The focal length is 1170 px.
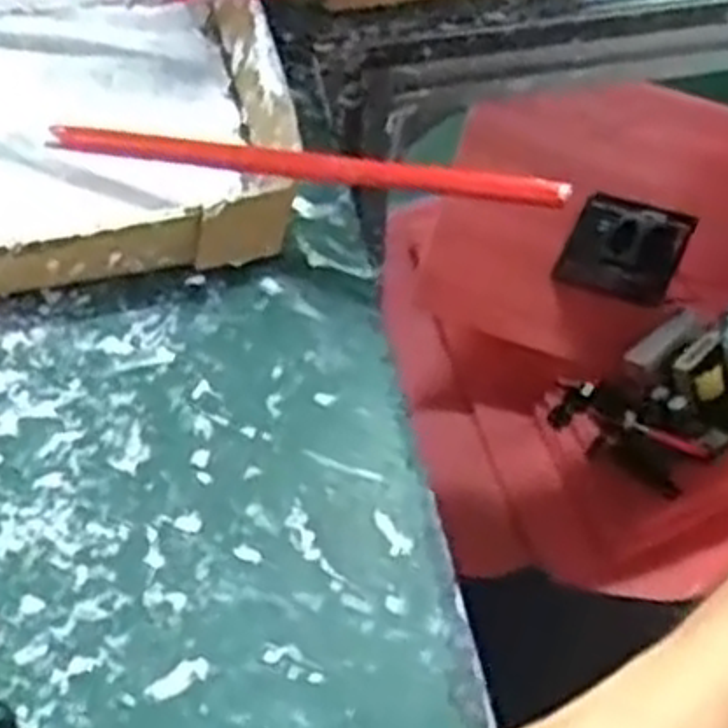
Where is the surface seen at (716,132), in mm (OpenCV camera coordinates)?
(309, -203, 1008)

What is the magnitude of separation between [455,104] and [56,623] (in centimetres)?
33.0

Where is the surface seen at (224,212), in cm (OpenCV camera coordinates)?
(-5.1, -5.6, 42.7)

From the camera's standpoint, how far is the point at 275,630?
0.375 metres

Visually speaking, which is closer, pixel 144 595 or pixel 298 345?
pixel 144 595

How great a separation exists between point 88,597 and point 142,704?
0.124 feet

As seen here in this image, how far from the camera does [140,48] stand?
1.687 ft

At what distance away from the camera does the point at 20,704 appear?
36.0 cm

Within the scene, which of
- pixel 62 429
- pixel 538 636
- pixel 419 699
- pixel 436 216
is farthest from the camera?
pixel 436 216

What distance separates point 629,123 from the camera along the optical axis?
1.006 metres

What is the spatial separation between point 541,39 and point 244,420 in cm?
24.7

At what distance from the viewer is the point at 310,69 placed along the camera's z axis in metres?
0.520

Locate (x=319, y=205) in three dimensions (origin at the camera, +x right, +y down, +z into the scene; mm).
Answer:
(-18, -64, 470)

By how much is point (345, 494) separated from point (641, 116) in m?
0.705

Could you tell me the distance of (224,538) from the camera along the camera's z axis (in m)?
0.391

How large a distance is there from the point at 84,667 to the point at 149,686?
0.068 feet

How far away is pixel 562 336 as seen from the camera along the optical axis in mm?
975

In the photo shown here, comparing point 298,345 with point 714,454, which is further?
point 714,454

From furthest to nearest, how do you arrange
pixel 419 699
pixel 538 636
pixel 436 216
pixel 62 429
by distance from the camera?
pixel 436 216 → pixel 538 636 → pixel 62 429 → pixel 419 699

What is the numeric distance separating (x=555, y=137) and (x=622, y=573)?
0.380 meters

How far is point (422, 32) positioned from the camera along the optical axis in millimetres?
530

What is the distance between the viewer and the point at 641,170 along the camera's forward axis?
1.013 meters

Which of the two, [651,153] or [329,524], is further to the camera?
[651,153]
